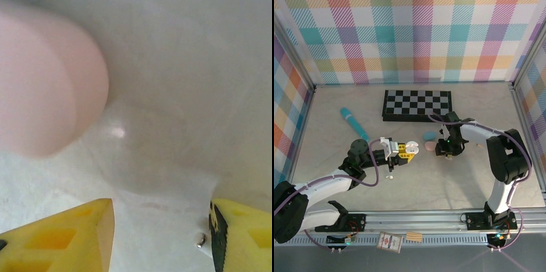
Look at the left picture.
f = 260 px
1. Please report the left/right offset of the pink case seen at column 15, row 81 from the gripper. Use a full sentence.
The horizontal offset in the image from the tool tip to the pink case seen at column 15, row 81 is 0.038 m to the left.
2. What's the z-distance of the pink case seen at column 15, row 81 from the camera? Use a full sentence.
From the lens, the pink case seen at column 15, row 81 is about 0.066 m away.
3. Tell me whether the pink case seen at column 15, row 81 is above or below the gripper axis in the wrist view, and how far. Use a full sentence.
To line the gripper up with the pink case seen at column 15, row 81 in its own frame, it must move 0.051 m up.
